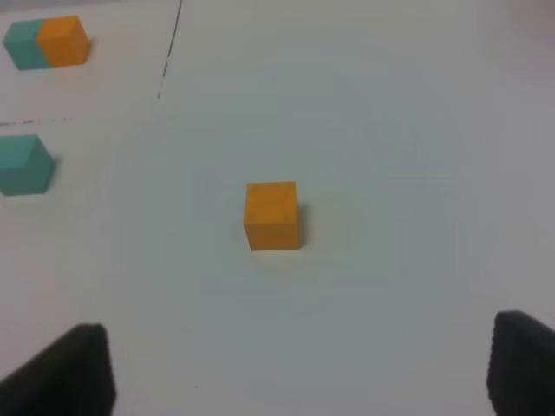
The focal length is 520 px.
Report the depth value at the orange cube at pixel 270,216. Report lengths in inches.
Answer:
Somewhere near 15.9 in.
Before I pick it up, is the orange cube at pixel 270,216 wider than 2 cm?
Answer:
yes
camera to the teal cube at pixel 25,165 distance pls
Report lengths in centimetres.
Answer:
Roughly 46.4 cm from the viewpoint.
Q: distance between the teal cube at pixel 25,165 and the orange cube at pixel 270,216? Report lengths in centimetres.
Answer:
About 22.9 cm, straight-line.
